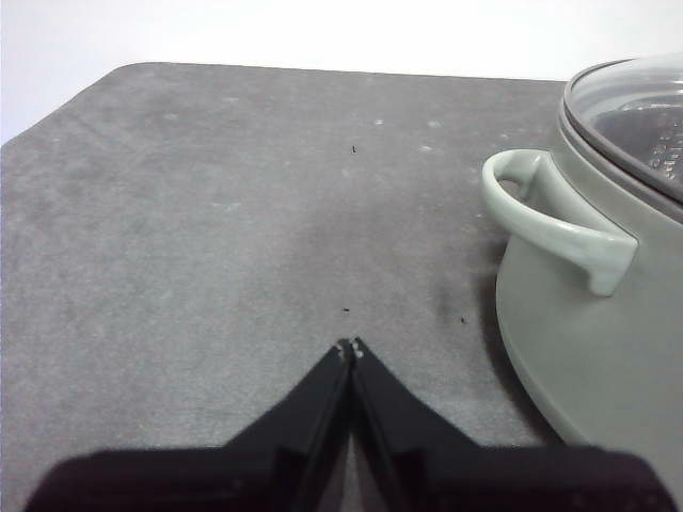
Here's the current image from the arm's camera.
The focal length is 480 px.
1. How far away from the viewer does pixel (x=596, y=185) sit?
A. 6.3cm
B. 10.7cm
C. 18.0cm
C. 18.0cm
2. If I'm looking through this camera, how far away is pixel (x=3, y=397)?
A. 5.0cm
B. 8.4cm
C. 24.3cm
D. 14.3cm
C. 24.3cm
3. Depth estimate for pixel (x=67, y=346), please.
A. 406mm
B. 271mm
B. 271mm
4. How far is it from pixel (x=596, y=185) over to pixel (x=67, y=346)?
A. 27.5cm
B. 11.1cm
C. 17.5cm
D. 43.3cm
A. 27.5cm
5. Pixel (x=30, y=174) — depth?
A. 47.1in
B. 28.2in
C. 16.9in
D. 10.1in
C. 16.9in
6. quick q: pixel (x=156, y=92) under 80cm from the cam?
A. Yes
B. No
A. Yes
